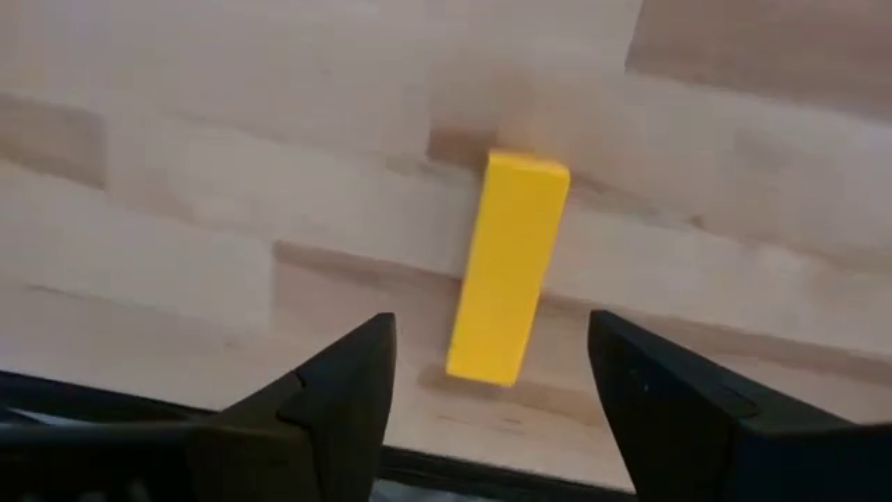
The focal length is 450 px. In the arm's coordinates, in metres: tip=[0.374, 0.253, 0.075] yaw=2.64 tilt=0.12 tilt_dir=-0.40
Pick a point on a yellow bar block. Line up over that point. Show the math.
Yellow bar block: pixel (527, 180)
Going straight down, the gripper lands at: (503, 246)
Offset right in the picture ≈ 0.006 m
Offset up in the picture ≈ 0.024 m
Picture right, in the arm's axes = (cos(yaw), sin(yaw)) = (cos(2.64), sin(2.64)) = (-0.877, 0.481)
Picture up, in the arm's axes = (-sin(yaw), cos(yaw)) = (-0.481, -0.877)
Move = offset right * picture right + offset up * picture up = 0.006 * (-0.877, 0.481) + 0.024 * (-0.481, -0.877) = (-0.017, -0.018) m
New position = tip + move = (0.374, 0.253) + (-0.017, -0.018) = (0.357, 0.235) m
Distance to move = sqrt((-0.017)^2 + (-0.018)^2) = 0.025 m
Already lined up (within 0.02 m)? 0.025 >= 0.02, so no
